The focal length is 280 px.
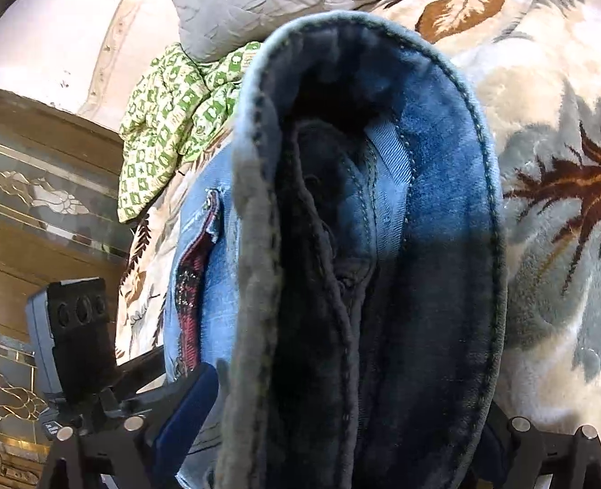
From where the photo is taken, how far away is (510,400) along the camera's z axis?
0.068 meters

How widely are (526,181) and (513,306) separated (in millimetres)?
53

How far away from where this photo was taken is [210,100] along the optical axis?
50.2cm

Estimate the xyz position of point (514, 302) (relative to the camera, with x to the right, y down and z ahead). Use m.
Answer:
(0.081, 0.019, 0.081)

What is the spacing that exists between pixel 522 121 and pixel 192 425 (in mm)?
181

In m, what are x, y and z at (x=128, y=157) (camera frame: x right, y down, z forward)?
(-0.488, -0.263, 0.660)

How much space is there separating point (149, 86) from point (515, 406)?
34.68 inches

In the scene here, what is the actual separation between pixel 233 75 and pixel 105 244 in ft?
3.034

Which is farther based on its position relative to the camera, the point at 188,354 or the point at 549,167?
the point at 188,354

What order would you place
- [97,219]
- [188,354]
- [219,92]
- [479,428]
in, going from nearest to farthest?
[479,428] → [188,354] → [219,92] → [97,219]

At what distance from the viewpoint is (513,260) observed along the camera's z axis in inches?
3.38

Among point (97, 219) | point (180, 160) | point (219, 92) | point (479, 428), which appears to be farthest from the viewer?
point (97, 219)

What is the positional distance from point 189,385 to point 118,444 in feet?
0.132

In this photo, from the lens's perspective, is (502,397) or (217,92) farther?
(217,92)

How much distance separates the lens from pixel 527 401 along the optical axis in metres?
0.063

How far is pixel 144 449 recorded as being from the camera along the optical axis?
5.2 centimetres

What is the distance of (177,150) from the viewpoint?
0.563 metres

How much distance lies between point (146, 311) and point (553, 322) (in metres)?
0.506

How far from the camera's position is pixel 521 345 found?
0.073m

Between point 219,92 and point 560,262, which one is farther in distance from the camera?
point 219,92

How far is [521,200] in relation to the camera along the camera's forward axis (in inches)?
3.42

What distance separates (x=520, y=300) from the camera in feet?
0.262

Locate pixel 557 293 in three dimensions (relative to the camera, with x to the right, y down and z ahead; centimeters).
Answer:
(9.4, 1.4, 6.9)
